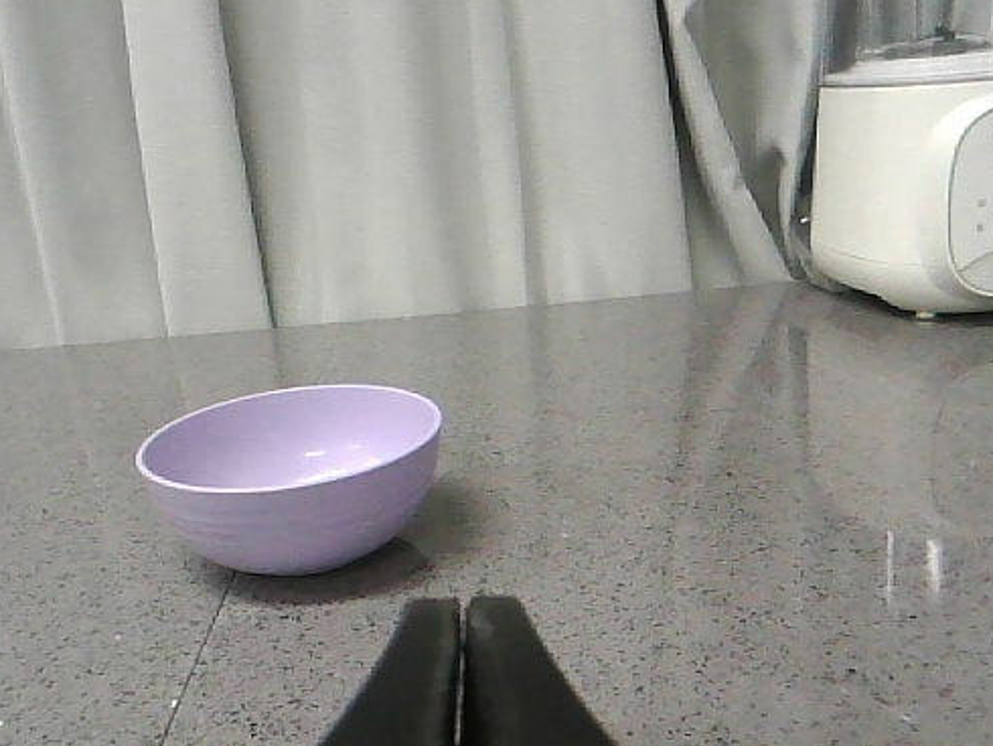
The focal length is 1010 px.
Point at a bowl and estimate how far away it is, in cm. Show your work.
Pixel: (315, 507)
Edge pixels: (153, 494), (434, 468)
Size in the image = √((434 - 153)² + (494 - 468)²) = 282 px
True size ≈ 11.5 cm
Depth = focal length × true size / size in the image = 1010 × 11.5 / 282 = 41.2 cm
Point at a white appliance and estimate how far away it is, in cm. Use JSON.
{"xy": [963, 153], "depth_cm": 66.3}
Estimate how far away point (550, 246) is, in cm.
91.2
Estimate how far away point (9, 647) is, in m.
0.41
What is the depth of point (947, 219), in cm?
68.0
